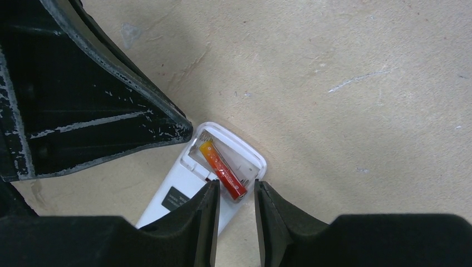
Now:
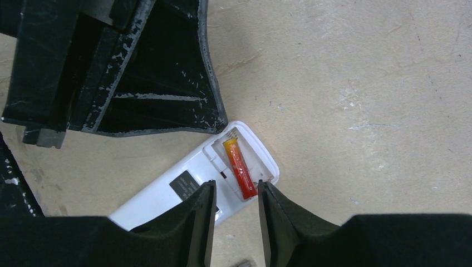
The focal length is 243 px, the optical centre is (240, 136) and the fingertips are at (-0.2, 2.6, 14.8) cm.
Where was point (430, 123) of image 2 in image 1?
[424, 53]
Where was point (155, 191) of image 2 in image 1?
[151, 213]
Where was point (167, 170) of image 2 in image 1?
[157, 191]
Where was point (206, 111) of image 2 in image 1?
[159, 122]
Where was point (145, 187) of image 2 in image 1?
[143, 212]
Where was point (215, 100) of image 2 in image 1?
[161, 109]
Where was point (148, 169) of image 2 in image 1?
[146, 194]
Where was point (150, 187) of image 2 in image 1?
[146, 212]
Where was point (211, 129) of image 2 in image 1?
[177, 139]
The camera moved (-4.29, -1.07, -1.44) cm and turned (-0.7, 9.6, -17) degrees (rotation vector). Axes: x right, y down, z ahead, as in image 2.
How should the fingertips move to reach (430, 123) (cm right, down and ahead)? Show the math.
Same point in image 1: (424, 53)
Lens distortion: small
Corrected for the turn = (424, 53) rotated by (0.7, -9.6, 17) degrees = (382, 105)
Shift in x = 382 - 430 = -48 px
Pixels from centre = 382 - 240 = 142 px
Depth = (focal length * move right - pixels from centre * move ahead) / shift = (243 * (-4.29) - 142 * (-1.44)) / (-48) = (-1042.47 - (-204.48)) / (-48) = -837.99 / (-48) = 17.5 cm
Right of the camera ≈ 13.9 cm
Down from the camera ≈ -1.0 cm
Offset = (right, down, depth) - fingertips = (13.9, -1.0, 17.5) - (-0.2, 2.6, 14.8) = (14.1, -3.6, 2.7) cm
Is that point where the fingertips would close? no
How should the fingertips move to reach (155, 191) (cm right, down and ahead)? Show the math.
Same point in image 1: (151, 213)
Lens distortion: small
Corrected for the turn = (151, 213) rotated by (0.7, -9.6, 17) degrees = (82, 178)
Shift in x = 82 - 155 = -73 px
Pixels from centre = 82 - 240 = -158 px
Depth = (focal length * move right - pixels from centre * move ahead) / shift = (243 * (-4.29) - (-158) * (-1.44)) / (-73) = (-1042.47 - 227.52) / (-73) = -1269.99 / (-73) = 17.4 cm
Right of the camera = (x - centre x) * depth / focal length = (155 - 240) * 17.4 / 243 = -6.1 cm
Down from the camera = (y - centre y) * depth / focal length = (191 - 136) * 17.4 / 243 = 3.9 cm
Offset = (right, down, depth) - fingertips = (-6.1, 3.9, 17.4) - (-0.2, 2.6, 14.8) = (-5.9, 1.3, 2.6) cm
Is that point where the fingertips would close? no
